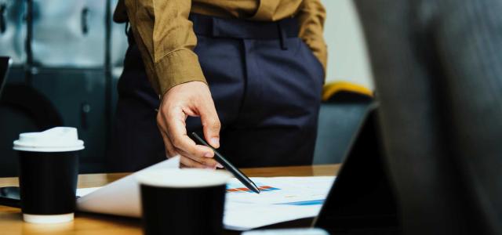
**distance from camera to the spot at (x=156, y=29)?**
1.8 m

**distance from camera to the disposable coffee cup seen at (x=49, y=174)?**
1.2 m

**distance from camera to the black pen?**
1.4 m

